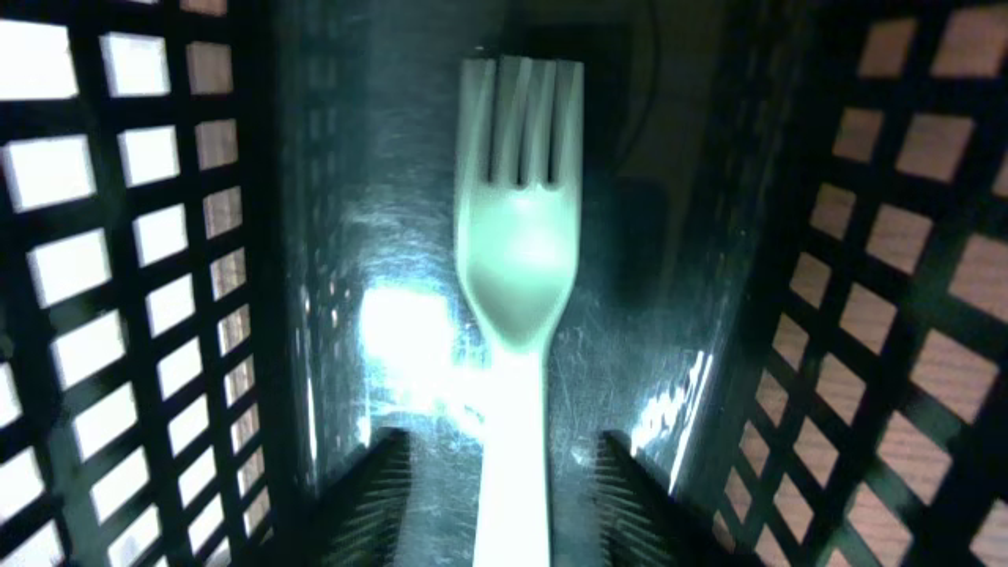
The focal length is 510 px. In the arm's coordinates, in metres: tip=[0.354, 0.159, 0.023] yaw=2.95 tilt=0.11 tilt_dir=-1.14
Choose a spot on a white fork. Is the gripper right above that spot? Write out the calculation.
White fork: at (515, 210)
Going straight down, the gripper lands at: (507, 383)
Error right in the picture ≈ 0.002 m
Error up in the picture ≈ 0.046 m
Picture right, in the arm's axes = (cos(yaw), sin(yaw)) = (cos(2.95), sin(2.95)) = (-0.982, 0.190)
Picture up, in the arm's axes = (-sin(yaw), cos(yaw)) = (-0.190, -0.982)
Move = error right × picture right + error up × picture up = 0.002 × (-0.982, 0.190) + 0.046 × (-0.190, -0.982) = (-0.011, -0.045) m
Goal = tip + move = (0.354, 0.159) + (-0.011, -0.045) = (0.343, 0.114) m
Distance to move = √((-0.011)² + (-0.045)²) = 0.046 m
Lined up (within 0.02 m)? 0.046 ≥ 0.02, so no
